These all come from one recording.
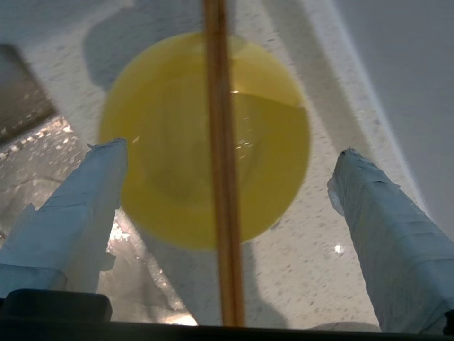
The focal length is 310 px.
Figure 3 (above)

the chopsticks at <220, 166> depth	19 cm
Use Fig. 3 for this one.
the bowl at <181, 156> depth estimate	20 cm
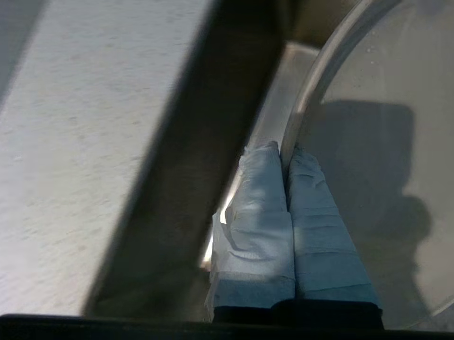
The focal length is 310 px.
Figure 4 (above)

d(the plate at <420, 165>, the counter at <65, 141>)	27 cm
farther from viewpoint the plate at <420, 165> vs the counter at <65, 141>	the counter
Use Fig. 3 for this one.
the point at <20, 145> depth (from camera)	39 cm
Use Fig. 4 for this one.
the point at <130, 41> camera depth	26 cm
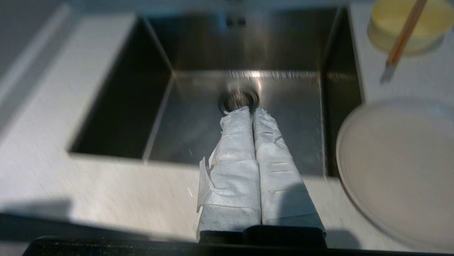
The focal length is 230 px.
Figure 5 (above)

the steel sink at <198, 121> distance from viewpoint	67 cm
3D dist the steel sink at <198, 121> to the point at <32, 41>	43 cm
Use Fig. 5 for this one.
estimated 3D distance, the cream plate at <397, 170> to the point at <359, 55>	22 cm
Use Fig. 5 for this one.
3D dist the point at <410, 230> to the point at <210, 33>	57 cm
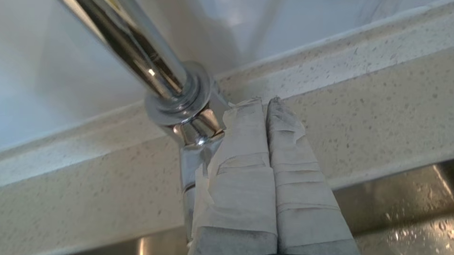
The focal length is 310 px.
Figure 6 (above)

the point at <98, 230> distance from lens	26 cm
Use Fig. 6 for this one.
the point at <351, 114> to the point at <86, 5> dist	20 cm
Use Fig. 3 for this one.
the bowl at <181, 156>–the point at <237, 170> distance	4 cm
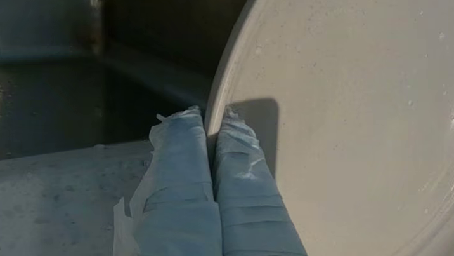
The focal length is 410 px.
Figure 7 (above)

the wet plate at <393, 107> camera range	16 cm
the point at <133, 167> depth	17 cm
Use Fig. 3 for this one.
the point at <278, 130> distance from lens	20 cm
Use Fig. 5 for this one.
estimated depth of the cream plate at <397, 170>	30 cm
